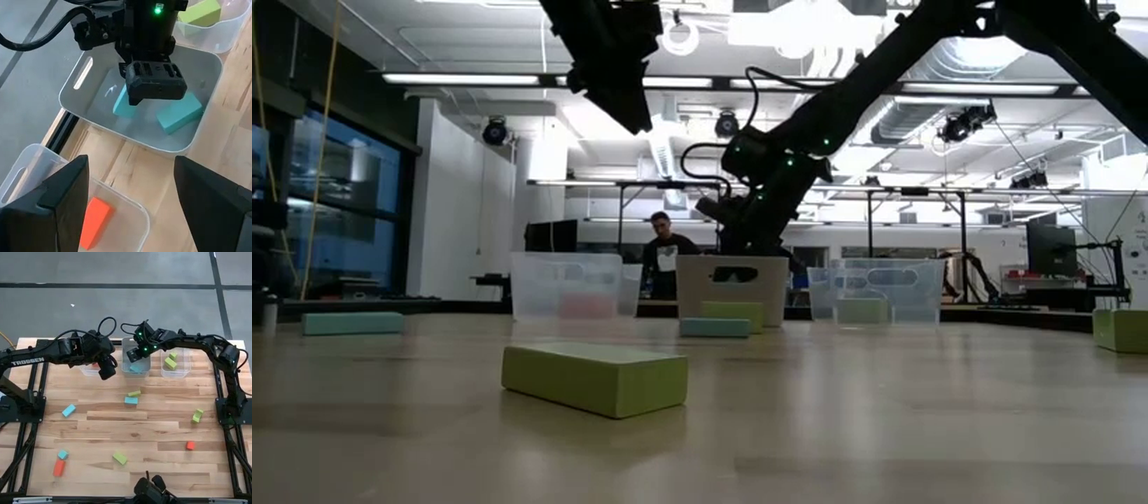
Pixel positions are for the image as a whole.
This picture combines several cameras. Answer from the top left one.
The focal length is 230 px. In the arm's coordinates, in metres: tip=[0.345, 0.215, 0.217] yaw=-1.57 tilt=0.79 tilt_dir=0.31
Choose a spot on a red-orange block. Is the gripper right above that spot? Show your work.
Red-orange block: at (95, 214)
Spot straight below the gripper: (175, 203)
Gap right in the image ≈ -0.102 m
Gap up in the image ≈ -0.014 m
Image right, in the arm's axes = (cos(yaw), sin(yaw)) = (cos(-1.57), sin(-1.57)) = (0.001, -1.000)
Image up, in the arm's axes = (-sin(yaw), cos(yaw)) = (1.000, 0.001)
Move = gap right · image right + gap up · image up = -0.102 · (0.001, -1.000) + (-0.014) · (1.000, 0.001) = (-0.014, 0.102) m
Target = tip + move = (0.345, 0.215) + (-0.014, 0.102) = (0.331, 0.317) m
Distance to move = √((-0.014)² + 0.102²) = 0.103 m
Lined up (within 0.02 m)? 0.103 ≥ 0.02, so no
